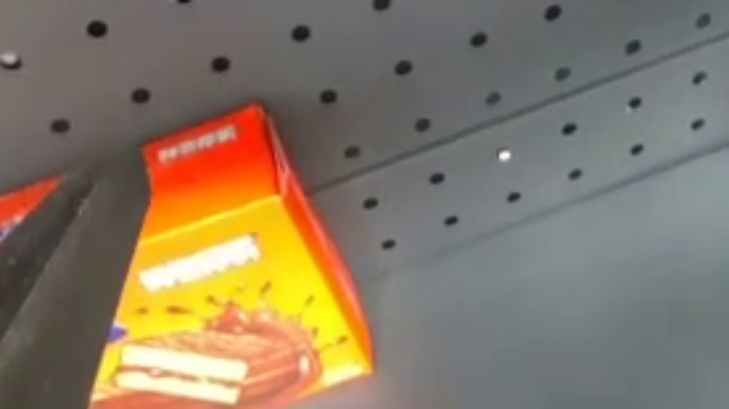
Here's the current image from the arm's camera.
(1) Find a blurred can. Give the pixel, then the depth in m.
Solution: The camera can't see the blurred can from here.
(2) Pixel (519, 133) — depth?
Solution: It's about 0.299m away.
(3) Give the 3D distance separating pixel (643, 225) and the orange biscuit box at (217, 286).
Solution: Looks like 0.161m.
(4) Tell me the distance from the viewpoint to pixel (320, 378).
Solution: Looks like 0.300m.
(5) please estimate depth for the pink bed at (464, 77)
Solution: I don't see the pink bed anywhere in the frame.
